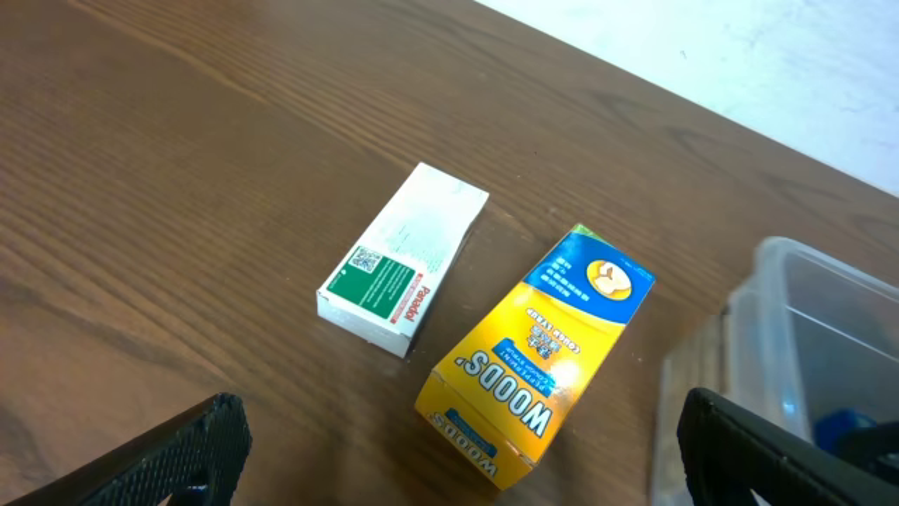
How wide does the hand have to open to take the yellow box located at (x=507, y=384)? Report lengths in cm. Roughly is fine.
5 centimeters

